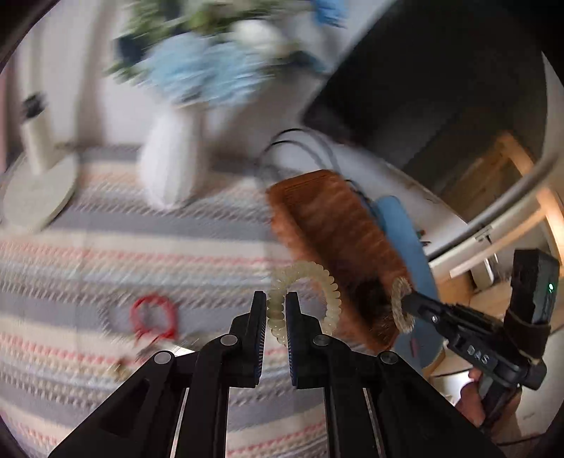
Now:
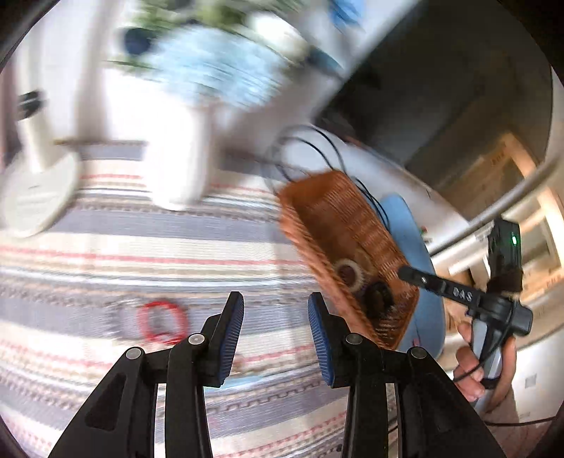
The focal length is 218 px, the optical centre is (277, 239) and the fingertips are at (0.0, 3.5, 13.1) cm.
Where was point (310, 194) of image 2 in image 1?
[302, 194]
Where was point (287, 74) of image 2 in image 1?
[274, 77]
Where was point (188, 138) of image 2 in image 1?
[178, 140]
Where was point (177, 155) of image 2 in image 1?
[168, 156]
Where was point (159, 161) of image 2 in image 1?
[152, 162]
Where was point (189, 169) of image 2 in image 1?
[180, 171]
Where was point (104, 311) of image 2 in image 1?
[97, 306]
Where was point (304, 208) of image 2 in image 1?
[295, 208]
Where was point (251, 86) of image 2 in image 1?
[239, 89]
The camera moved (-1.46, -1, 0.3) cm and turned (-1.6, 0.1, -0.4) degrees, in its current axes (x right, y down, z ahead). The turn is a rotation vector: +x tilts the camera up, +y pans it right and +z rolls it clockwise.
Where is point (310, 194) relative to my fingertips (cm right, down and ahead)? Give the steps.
Match in image 1: (302, 194)
Lens distortion: small
Without the rotation = (302, 194) rotated by (1.6, -0.1, 0.4) degrees = (302, 188)
Disparity in x = 302 - 310 = -8 px, too small to triangulate
Estimated depth ~ 35.8 cm
Right of the camera ~ 5.5 cm
Down from the camera ~ -7.6 cm
Offset = (right, down, depth) - fingertips = (5.5, -7.6, 35.8) - (0.0, 3.5, 13.1) = (5.5, -11.1, 22.7) cm
Between the fingers? no
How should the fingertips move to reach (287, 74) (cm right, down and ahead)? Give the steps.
Match in image 1: (274, 77)
Lens distortion: too large to triangulate
Estimated depth ~ 14.8 cm
Right of the camera ~ 0.8 cm
Down from the camera ~ -14.3 cm
Offset = (right, down, depth) - fingertips = (0.8, -14.3, 14.8) - (0.0, 3.5, 13.1) = (0.8, -17.8, 1.7) cm
Between the fingers? no
